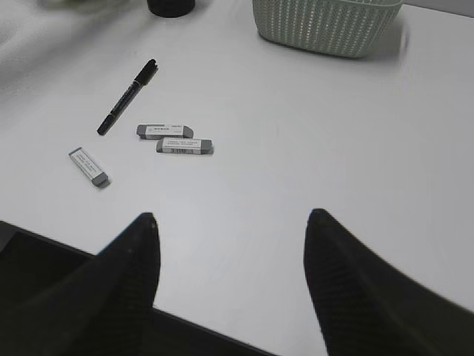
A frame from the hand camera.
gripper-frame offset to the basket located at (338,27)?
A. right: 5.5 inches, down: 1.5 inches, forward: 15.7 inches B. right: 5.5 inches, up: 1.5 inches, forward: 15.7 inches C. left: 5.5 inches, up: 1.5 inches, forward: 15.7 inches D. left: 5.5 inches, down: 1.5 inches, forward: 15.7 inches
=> B
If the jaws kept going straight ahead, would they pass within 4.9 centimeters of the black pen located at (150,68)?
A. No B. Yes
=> A
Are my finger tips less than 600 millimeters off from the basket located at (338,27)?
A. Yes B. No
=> A
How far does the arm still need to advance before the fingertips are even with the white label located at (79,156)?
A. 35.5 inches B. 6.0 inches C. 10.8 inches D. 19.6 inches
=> C
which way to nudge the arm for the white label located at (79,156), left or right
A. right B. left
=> B
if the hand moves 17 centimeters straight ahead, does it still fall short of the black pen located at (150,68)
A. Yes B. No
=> A
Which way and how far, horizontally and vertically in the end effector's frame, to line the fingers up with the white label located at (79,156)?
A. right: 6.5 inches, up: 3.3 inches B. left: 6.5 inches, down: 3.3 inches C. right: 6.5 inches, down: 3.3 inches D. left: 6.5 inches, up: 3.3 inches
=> B
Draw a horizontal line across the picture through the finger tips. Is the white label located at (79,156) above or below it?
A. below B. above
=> B
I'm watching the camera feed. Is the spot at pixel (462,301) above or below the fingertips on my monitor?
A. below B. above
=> A
